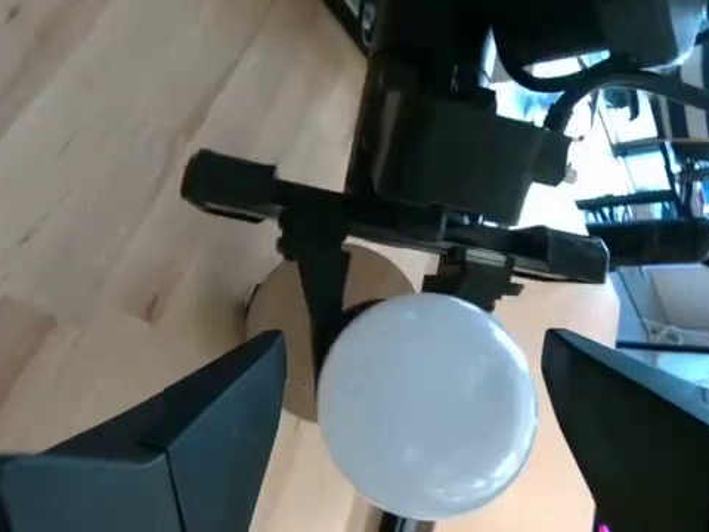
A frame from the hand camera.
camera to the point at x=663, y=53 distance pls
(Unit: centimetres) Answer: Roughly 15.3 cm.
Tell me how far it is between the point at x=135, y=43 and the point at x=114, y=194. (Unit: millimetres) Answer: Roughly 105 mm.
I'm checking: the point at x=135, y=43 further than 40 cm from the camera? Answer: Nope.
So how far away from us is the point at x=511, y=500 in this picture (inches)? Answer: Roughly 29.4 in.
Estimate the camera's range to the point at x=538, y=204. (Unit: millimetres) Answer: Roughly 884 mm.
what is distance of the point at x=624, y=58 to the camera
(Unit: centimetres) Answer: Roughly 16.1 cm.
